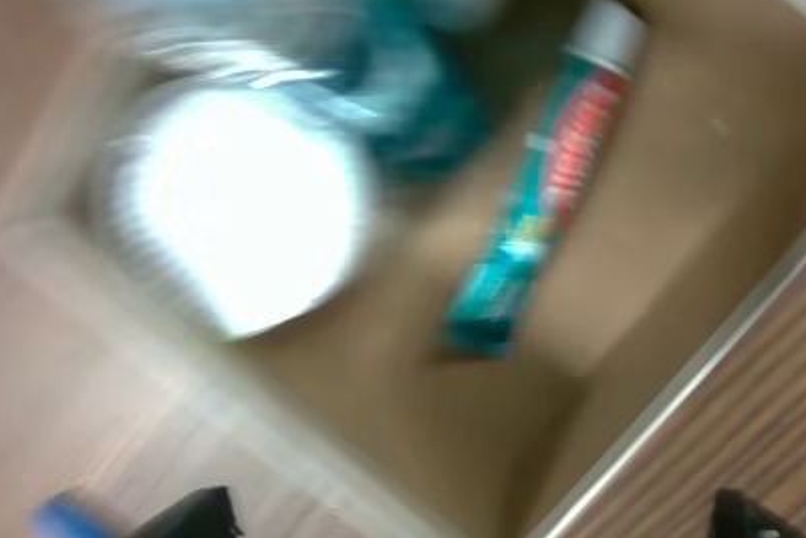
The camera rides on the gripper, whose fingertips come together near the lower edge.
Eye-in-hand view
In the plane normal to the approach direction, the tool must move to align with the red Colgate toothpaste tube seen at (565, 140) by 1.4 in right and 0.5 in up.
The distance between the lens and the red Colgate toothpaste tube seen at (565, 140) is 10.0 in.
